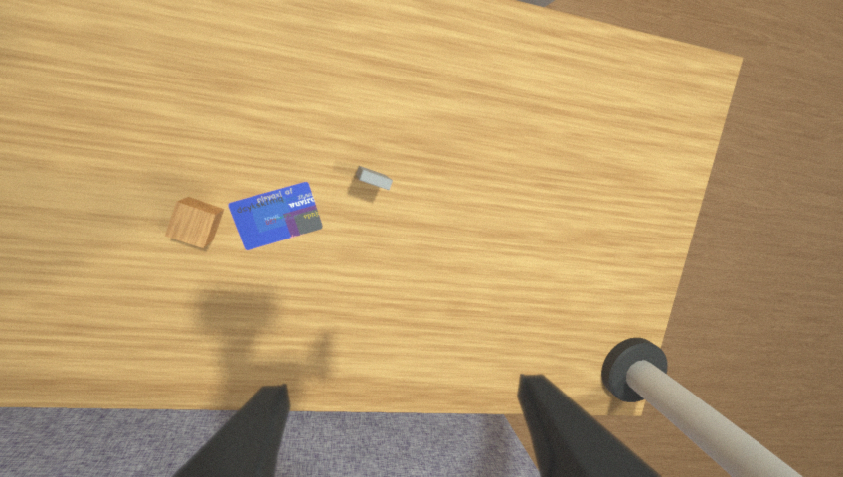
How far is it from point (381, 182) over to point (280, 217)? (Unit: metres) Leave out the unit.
0.13
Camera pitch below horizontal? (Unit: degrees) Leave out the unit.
73
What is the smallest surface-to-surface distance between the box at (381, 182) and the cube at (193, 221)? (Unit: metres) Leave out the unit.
0.14
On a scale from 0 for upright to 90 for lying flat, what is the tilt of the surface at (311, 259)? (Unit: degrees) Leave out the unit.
90
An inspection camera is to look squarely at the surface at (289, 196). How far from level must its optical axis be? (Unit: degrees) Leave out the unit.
90
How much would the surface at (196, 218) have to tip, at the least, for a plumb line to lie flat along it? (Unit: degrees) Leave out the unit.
90
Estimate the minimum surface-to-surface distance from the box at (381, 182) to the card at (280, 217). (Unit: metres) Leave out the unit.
0.05
